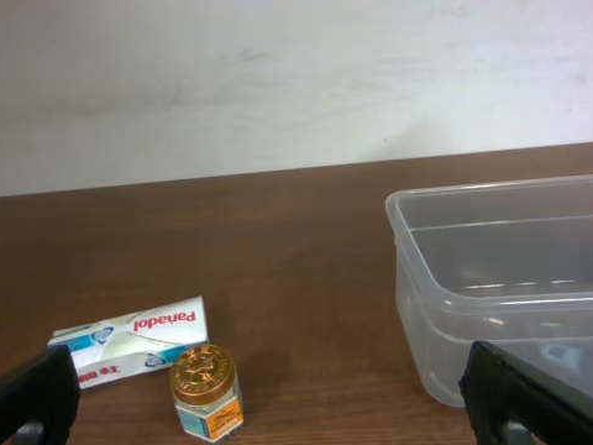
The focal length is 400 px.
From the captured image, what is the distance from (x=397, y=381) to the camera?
11.22 inches

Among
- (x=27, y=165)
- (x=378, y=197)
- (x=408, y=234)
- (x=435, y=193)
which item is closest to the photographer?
(x=408, y=234)

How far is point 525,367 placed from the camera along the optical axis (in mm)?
80

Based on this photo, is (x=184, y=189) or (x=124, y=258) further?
(x=184, y=189)

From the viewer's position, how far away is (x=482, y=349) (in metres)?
0.091

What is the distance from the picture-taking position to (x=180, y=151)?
0.609 meters

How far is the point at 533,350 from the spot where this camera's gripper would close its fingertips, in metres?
0.188

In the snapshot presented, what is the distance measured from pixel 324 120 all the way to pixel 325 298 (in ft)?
1.047

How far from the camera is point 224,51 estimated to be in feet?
1.781

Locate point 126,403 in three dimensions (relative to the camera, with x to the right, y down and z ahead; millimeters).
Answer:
(-122, 130, 281)

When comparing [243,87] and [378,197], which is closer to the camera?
[378,197]

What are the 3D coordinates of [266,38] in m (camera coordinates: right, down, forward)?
(-0.041, -0.247, 0.538)

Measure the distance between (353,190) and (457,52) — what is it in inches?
9.37

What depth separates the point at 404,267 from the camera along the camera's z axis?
269 millimetres

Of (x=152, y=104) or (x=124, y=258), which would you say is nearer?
(x=124, y=258)

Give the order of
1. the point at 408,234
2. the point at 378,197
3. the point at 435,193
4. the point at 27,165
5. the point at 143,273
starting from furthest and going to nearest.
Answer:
the point at 27,165, the point at 378,197, the point at 143,273, the point at 435,193, the point at 408,234

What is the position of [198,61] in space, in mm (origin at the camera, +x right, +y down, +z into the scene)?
(-136, -223, 548)

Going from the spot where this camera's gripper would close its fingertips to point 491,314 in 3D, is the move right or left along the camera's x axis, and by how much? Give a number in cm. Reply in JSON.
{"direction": "right", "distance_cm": 10.5}

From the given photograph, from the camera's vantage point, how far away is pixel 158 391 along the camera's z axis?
11.35 inches

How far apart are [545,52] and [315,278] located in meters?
0.465

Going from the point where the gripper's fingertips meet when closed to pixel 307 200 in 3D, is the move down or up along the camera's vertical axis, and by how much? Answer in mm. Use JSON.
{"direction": "up", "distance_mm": 62}

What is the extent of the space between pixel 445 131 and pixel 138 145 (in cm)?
46.4

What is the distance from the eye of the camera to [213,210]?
1.736 feet

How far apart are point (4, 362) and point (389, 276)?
34.7 centimetres

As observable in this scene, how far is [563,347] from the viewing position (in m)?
0.220

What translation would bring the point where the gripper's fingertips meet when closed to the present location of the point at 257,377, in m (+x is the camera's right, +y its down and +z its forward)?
(-0.023, 0.081, 0.200)

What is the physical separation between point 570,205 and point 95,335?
14.71 inches
